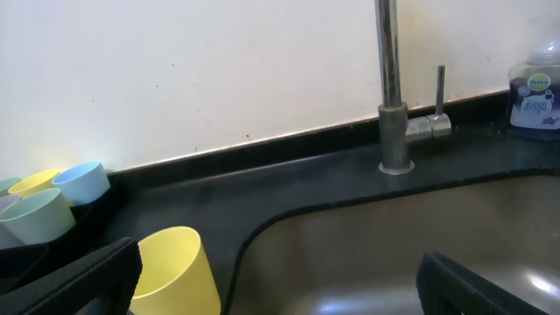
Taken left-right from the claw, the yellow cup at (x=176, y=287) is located 7.8cm left.
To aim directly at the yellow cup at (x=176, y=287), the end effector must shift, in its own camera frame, down.
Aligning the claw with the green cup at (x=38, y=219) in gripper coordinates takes 32.9cm left and 17.5cm down.
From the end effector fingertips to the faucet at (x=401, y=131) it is 33.1cm.
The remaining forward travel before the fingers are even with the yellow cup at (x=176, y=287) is 7.0cm.
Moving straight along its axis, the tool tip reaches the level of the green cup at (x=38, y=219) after 22.4cm.
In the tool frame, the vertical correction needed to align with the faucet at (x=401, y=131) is 6.9cm down.
